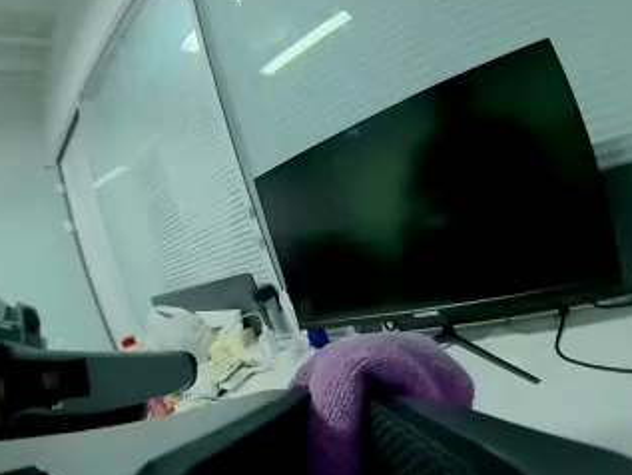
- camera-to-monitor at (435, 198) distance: 18.4 inches.
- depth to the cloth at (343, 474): 3.6 inches.
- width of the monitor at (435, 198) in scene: 14.1 inches.
